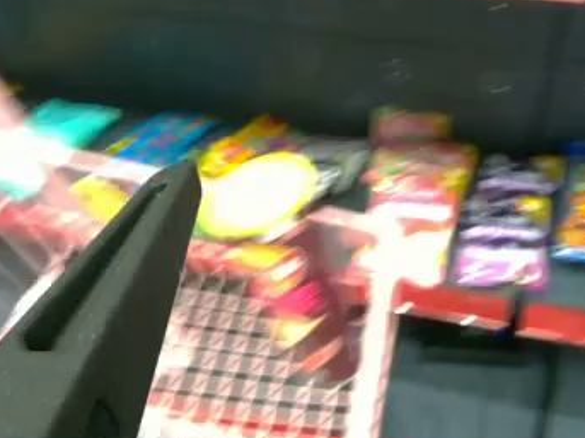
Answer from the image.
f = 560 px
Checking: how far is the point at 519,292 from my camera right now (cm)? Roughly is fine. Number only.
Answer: 64
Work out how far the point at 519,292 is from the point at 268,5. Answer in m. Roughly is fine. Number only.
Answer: 0.54
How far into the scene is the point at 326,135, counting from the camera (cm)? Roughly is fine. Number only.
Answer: 94
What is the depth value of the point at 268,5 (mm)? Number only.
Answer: 817
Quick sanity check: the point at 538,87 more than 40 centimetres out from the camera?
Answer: yep
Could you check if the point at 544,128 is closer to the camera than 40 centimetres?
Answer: nope
